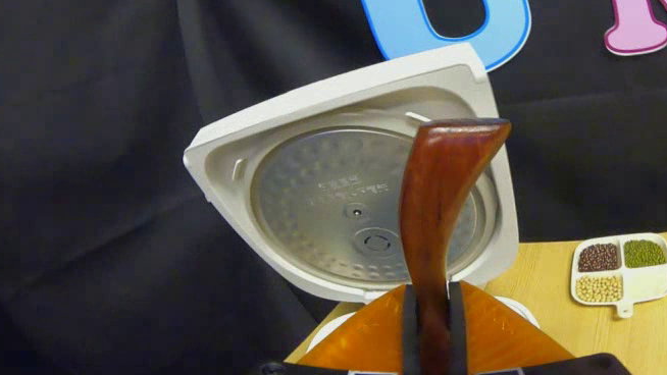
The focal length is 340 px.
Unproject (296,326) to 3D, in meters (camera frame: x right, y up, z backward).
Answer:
(-0.144, -0.486, -0.929)

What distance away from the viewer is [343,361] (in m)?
0.087

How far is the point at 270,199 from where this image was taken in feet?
0.833

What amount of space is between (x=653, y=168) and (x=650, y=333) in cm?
33.4

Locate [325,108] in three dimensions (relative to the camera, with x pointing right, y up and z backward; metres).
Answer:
(-0.005, 0.050, -0.182)

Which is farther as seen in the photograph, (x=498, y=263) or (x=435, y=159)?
(x=498, y=263)

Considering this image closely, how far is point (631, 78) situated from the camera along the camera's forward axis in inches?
12.32

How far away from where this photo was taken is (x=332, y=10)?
50.1 centimetres

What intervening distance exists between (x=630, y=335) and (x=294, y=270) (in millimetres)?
403

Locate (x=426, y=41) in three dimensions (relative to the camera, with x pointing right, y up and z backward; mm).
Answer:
(142, 269, -467)

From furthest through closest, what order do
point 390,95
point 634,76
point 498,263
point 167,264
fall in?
point 167,264 > point 634,76 > point 498,263 > point 390,95

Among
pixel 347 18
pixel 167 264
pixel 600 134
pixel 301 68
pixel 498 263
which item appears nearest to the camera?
pixel 498 263

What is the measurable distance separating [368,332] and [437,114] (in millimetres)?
137

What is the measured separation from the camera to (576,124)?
0.410 meters

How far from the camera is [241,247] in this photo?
823 mm

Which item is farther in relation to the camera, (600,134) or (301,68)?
(301,68)

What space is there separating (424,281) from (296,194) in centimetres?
14.7

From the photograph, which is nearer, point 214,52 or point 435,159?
point 435,159

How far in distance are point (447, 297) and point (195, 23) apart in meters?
0.753

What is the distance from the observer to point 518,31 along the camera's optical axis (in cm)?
38.7

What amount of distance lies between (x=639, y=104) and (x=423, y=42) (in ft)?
1.257

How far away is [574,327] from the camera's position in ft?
0.997

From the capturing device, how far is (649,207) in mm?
388
